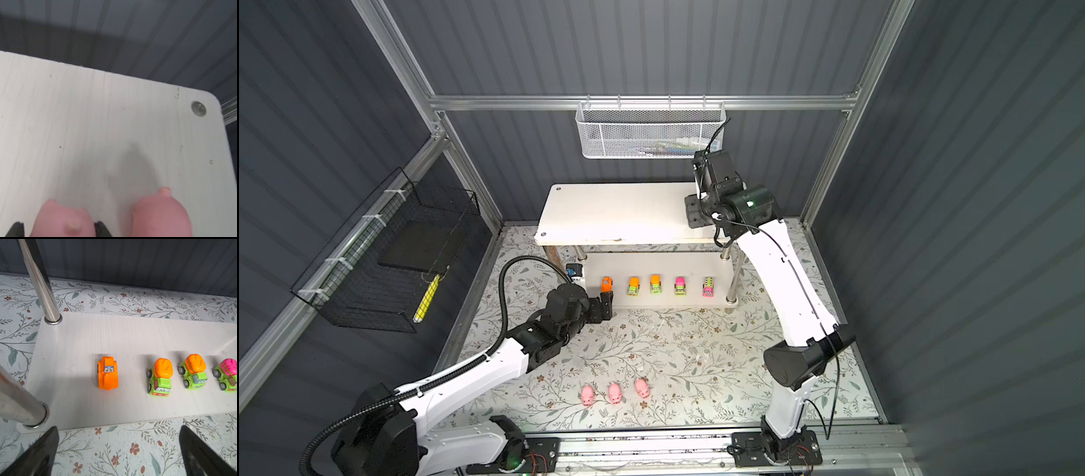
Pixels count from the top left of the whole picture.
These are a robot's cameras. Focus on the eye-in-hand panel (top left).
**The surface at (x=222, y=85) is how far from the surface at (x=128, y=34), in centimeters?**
About 29.7 cm

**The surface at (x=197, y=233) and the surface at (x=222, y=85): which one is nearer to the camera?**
The surface at (x=197, y=233)

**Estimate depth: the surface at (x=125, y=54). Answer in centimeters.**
About 48.1 cm

